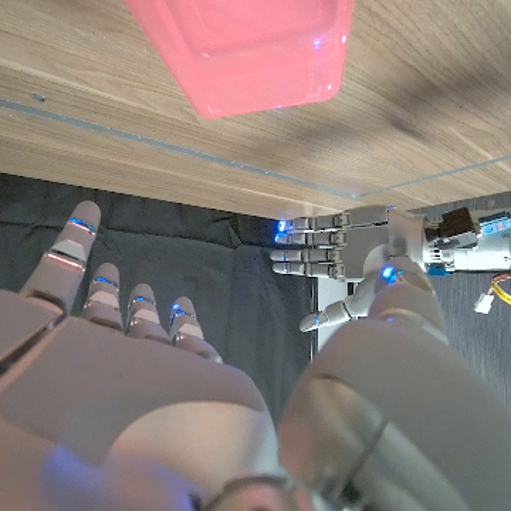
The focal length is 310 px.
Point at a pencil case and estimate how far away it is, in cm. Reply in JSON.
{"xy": [244, 53], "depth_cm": 26.8}
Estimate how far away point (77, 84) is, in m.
0.320
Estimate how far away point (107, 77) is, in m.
0.309
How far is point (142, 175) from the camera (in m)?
0.567
